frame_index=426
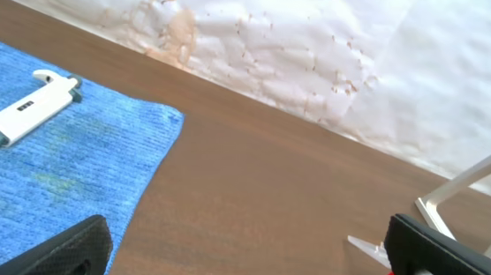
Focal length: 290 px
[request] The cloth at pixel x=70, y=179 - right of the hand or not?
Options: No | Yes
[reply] No
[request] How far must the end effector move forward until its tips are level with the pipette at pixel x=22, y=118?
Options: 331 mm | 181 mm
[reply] 181 mm
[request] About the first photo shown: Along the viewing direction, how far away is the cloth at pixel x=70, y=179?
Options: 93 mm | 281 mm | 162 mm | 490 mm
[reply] 281 mm
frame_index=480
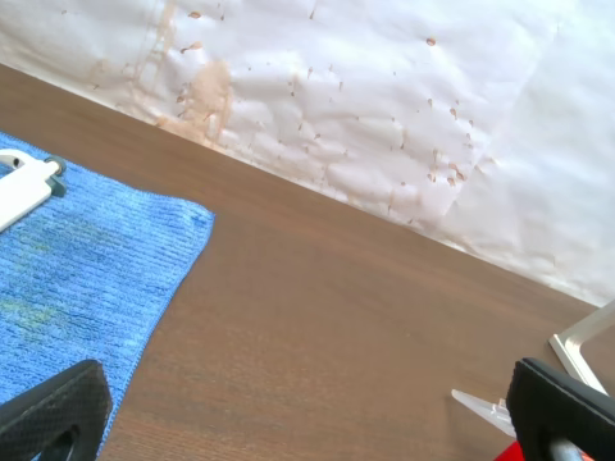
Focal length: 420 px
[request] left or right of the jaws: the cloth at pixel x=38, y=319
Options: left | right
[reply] left
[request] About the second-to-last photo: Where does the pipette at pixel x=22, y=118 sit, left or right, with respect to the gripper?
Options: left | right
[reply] left
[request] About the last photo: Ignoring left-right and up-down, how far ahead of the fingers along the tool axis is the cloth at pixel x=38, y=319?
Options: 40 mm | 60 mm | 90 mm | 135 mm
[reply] 135 mm
